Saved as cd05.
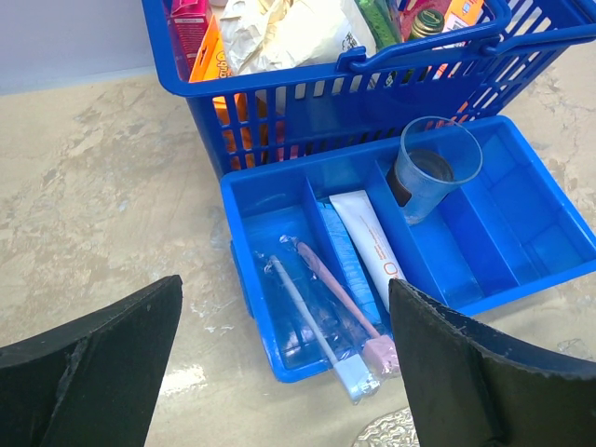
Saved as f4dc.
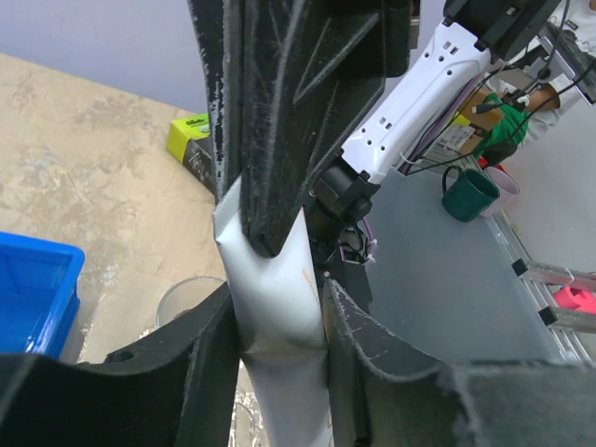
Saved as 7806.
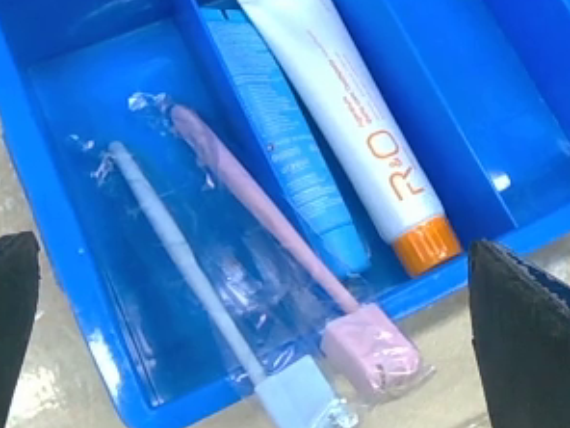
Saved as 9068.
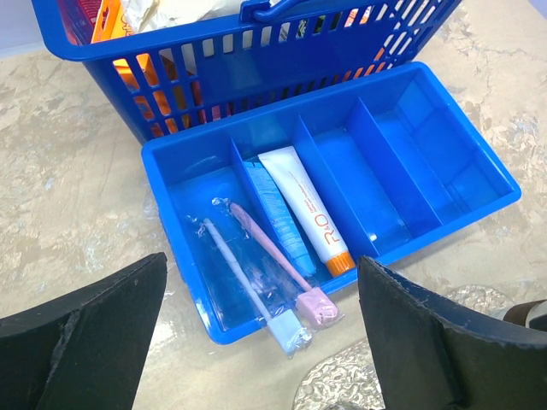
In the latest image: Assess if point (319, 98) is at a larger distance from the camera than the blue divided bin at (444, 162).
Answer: no
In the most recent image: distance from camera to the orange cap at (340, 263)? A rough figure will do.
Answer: 14 in
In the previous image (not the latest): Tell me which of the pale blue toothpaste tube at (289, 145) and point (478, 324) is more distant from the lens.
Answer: the pale blue toothpaste tube at (289, 145)
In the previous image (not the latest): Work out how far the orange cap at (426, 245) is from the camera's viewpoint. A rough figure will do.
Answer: 13 in
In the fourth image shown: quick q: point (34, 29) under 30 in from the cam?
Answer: yes
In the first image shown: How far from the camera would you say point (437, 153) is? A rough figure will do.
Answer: 16 in
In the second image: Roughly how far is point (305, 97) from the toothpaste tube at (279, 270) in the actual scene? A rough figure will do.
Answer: 2 in
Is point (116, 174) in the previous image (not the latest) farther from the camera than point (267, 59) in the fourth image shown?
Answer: yes
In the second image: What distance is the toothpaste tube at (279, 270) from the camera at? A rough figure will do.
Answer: 4 in
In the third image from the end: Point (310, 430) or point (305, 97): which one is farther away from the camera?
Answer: point (310, 430)
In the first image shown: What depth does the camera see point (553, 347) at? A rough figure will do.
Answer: 16 in
